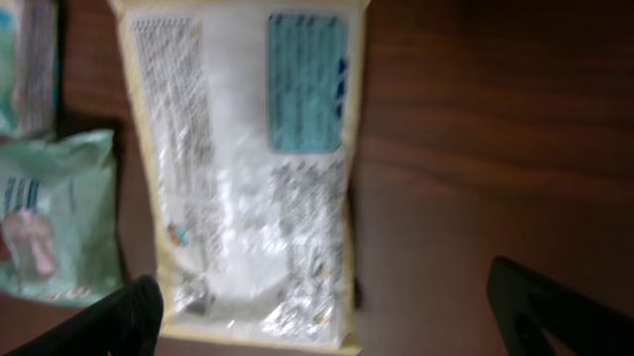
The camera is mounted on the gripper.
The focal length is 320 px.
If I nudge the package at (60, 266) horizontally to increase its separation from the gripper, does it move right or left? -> left
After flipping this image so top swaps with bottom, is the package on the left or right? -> left
